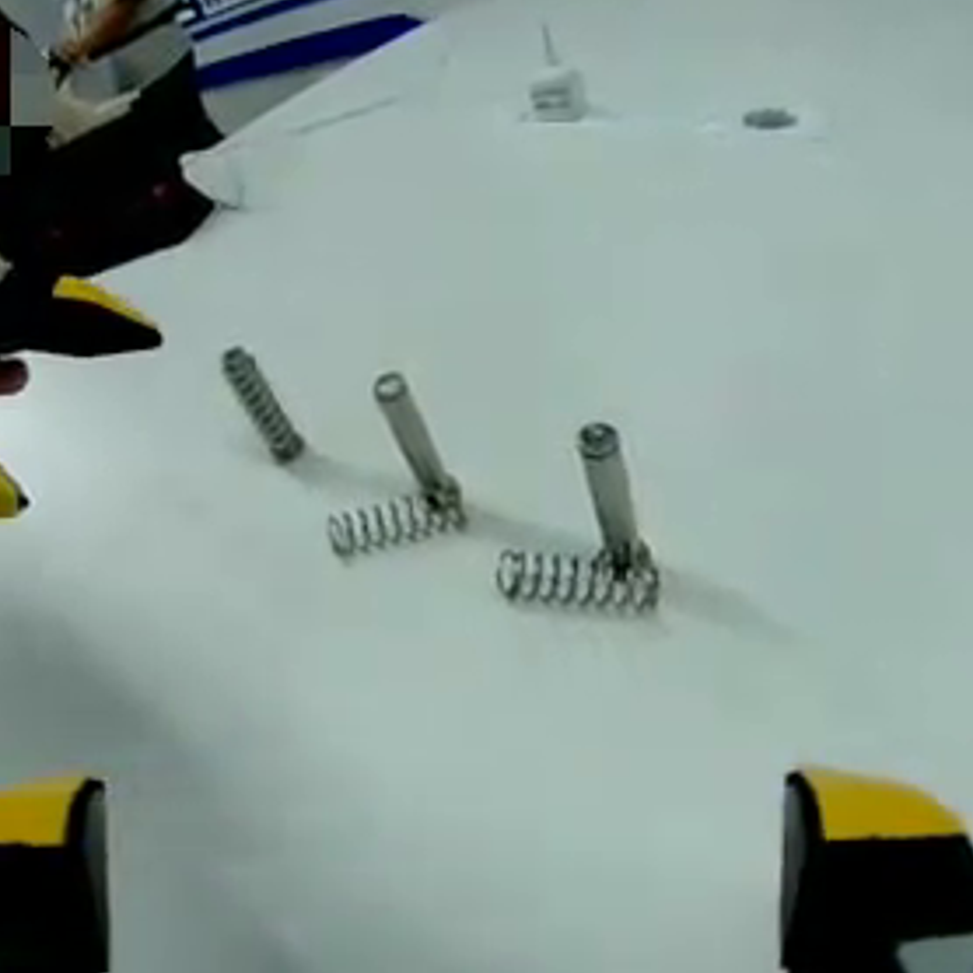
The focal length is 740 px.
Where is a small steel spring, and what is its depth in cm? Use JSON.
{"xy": [400, 519], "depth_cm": 28.1}
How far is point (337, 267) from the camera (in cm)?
46.3
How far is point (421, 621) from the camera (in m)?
0.24
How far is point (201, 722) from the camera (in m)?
0.24
